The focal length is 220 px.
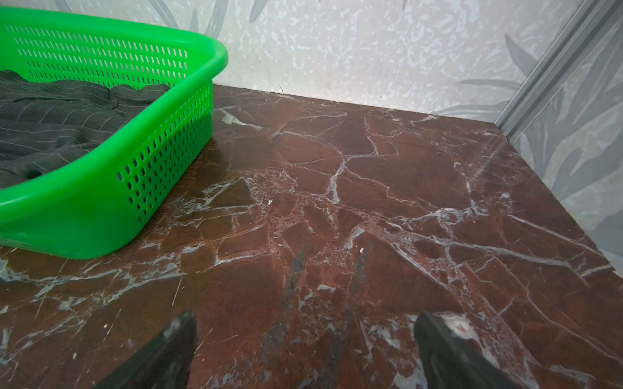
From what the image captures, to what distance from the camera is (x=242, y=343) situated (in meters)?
0.150

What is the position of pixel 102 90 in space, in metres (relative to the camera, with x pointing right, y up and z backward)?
(-0.263, 0.129, -0.286)

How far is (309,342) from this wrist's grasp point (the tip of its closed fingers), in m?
0.074

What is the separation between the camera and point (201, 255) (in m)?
0.188

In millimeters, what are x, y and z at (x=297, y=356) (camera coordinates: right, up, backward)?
(-4, -101, -148)

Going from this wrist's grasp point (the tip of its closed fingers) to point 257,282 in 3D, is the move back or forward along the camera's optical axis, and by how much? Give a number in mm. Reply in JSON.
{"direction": "forward", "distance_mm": 83}

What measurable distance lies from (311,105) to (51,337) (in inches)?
14.64

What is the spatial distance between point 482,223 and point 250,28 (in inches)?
16.77

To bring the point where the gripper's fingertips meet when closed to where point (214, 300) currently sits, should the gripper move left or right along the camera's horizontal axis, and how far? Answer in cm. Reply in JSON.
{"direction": "left", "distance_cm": 6.6}

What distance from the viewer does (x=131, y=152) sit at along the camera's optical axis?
150mm

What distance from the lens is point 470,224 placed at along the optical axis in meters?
0.231

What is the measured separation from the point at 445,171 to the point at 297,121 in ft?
0.711

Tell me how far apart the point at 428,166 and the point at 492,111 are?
0.780 ft

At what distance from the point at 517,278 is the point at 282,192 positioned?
9.04 inches

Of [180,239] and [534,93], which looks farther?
[534,93]

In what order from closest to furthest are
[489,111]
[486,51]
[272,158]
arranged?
[272,158] → [486,51] → [489,111]

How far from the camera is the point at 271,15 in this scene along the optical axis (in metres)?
0.354

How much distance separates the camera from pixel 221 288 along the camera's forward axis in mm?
172

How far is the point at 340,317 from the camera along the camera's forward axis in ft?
0.539

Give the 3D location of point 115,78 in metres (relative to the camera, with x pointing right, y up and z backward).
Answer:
(-0.253, 0.149, -0.296)

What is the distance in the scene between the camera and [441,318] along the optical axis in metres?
0.169

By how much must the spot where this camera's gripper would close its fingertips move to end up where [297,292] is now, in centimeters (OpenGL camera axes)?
(-0.3, -2.1, -8.0)

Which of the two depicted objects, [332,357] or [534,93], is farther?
[534,93]

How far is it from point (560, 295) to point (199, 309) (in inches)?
11.73

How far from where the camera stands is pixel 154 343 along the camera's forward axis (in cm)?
7.4

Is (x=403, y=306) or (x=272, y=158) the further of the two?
(x=272, y=158)

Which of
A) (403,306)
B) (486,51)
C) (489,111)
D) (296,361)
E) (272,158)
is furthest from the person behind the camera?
(489,111)
